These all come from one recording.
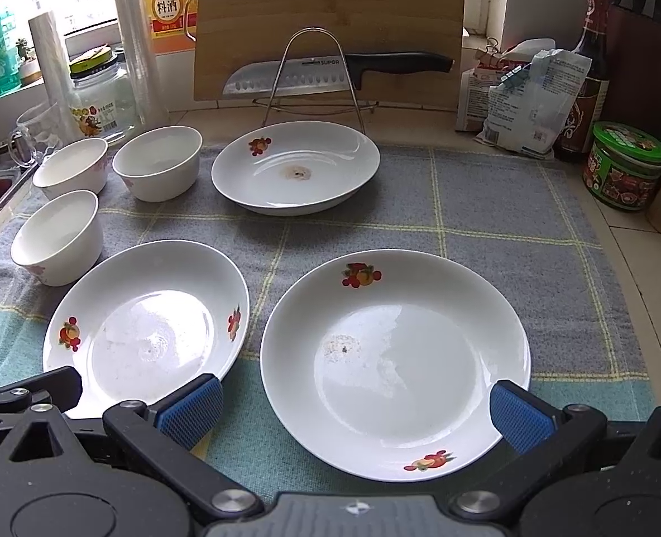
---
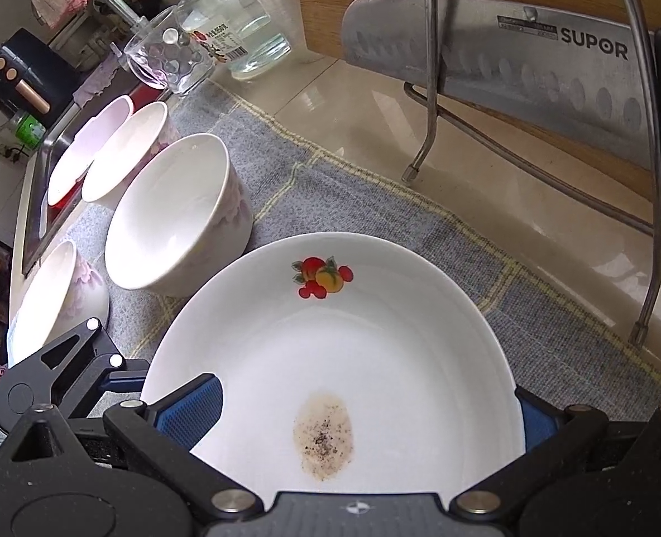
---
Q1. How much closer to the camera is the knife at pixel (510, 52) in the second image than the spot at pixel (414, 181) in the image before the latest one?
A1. 33.8 centimetres.

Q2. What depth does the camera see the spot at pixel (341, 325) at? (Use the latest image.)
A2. 16.2 centimetres.

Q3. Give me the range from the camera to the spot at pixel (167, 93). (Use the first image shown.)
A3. 62.2 centimetres.

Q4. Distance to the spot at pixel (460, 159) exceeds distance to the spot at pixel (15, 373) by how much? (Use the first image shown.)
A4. 19.5 centimetres.

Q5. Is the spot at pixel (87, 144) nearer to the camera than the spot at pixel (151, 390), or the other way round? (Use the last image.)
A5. The spot at pixel (151, 390).

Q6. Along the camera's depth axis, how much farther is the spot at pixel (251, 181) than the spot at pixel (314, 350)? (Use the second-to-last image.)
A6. 15.9 centimetres.

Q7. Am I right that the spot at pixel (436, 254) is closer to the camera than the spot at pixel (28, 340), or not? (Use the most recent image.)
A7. Yes.

